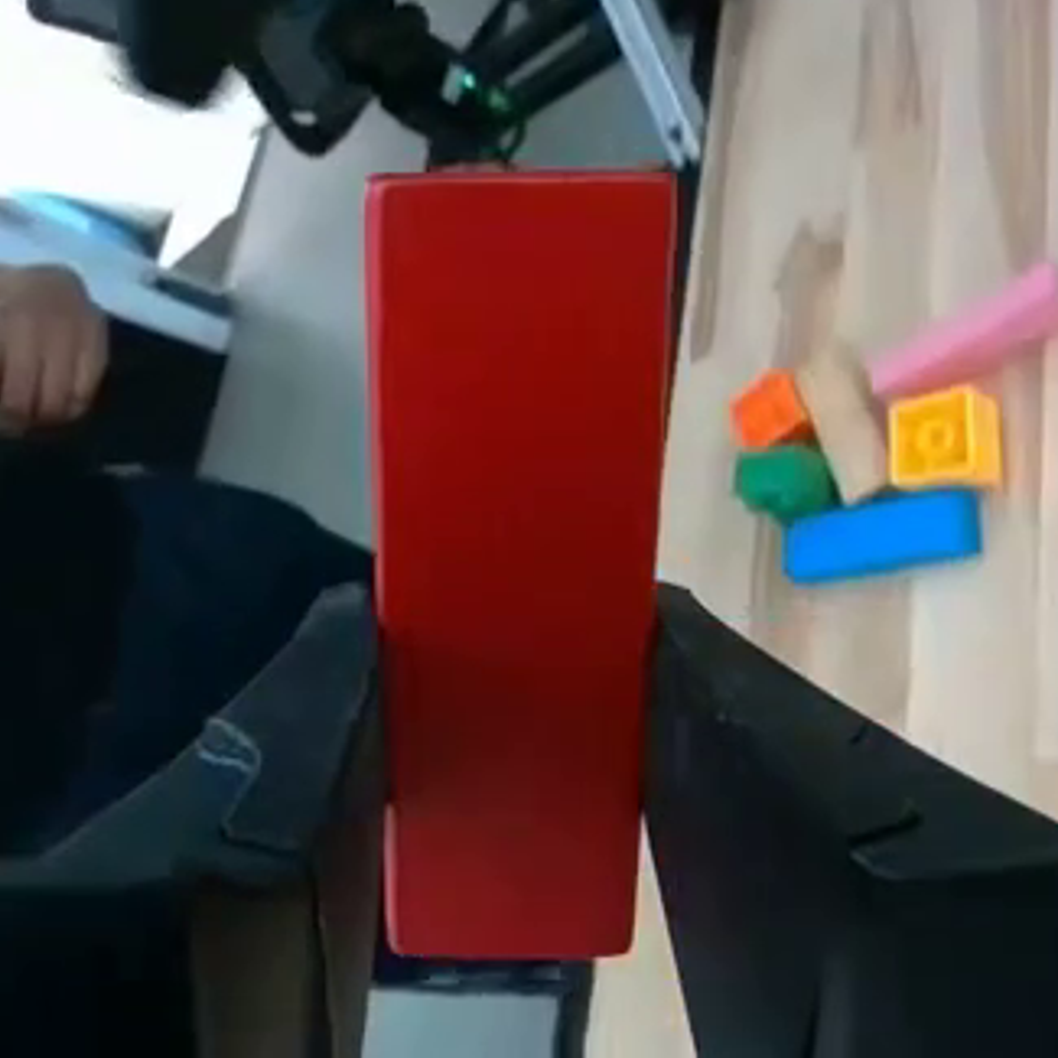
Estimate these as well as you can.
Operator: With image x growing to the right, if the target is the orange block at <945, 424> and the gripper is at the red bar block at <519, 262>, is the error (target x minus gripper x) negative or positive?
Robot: positive
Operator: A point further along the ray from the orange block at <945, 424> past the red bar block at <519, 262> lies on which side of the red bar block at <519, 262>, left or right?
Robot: left
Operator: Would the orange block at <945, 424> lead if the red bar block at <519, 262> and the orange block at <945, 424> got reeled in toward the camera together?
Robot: no
